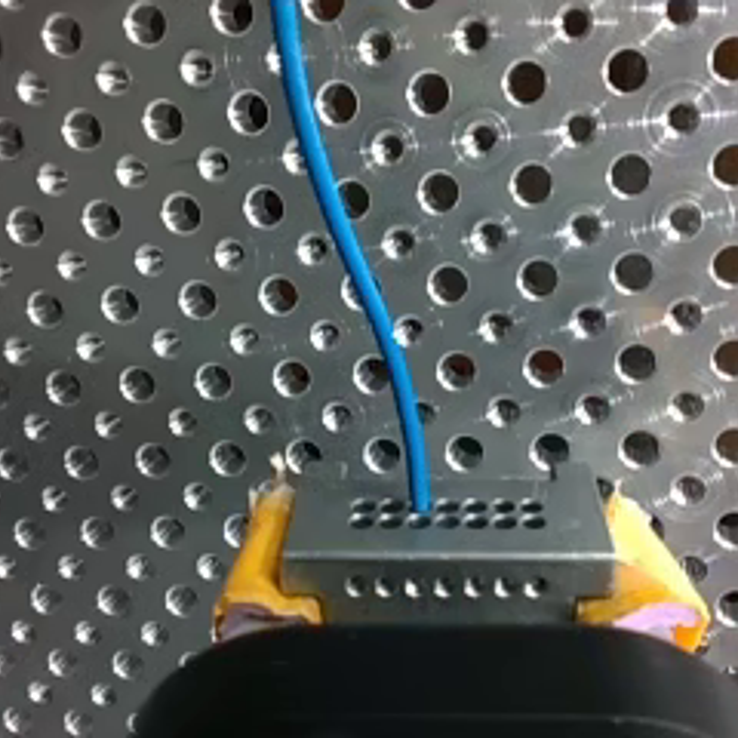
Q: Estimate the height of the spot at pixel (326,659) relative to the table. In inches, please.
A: 5.2 in
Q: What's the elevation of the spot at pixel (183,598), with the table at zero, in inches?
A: 0.0 in
